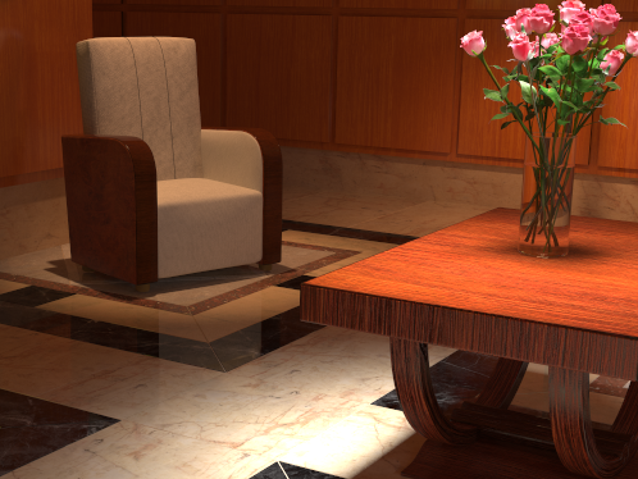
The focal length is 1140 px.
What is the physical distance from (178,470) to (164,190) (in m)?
1.97

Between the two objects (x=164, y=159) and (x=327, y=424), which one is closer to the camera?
(x=327, y=424)

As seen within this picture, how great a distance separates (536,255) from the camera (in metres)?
2.73

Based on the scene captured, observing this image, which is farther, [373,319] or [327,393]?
[327,393]

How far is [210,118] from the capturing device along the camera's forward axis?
7363 millimetres

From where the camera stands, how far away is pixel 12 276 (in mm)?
4659

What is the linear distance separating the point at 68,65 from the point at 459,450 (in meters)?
3.04

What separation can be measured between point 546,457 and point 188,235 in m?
2.09

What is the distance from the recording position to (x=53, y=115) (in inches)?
200

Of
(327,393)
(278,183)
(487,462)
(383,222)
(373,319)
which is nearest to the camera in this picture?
(373,319)

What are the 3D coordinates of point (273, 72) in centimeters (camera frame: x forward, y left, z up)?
(707, 28, 103)

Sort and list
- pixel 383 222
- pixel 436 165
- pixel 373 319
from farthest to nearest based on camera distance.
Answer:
pixel 436 165, pixel 383 222, pixel 373 319

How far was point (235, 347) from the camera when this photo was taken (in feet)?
12.3

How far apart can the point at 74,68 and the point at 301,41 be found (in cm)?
208

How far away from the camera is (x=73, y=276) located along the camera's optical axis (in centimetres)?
468

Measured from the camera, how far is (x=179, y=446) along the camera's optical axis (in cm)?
290

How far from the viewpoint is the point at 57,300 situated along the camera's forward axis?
430 cm

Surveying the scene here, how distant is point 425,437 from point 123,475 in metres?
0.74

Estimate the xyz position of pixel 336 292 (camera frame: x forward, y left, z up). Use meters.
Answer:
(2.39, -0.04, -0.11)

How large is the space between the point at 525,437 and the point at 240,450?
72 cm

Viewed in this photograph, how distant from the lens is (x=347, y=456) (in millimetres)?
2870

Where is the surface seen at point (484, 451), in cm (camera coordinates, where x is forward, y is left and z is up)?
(281, -41, -53)

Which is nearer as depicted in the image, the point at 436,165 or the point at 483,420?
the point at 483,420
